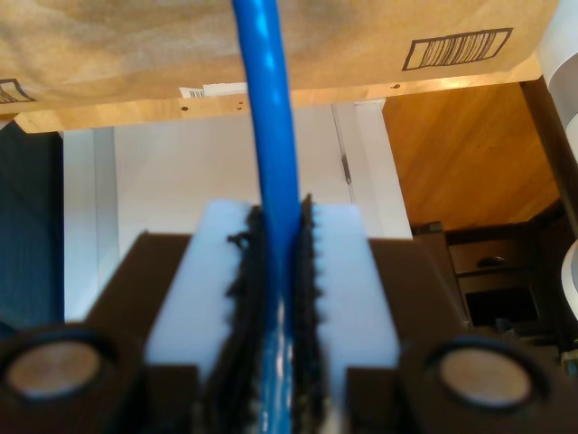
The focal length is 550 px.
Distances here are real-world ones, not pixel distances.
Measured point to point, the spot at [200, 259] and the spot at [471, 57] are 40 centimetres apart.
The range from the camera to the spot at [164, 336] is 7 centimetres.
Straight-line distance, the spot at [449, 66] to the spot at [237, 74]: 17 centimetres.
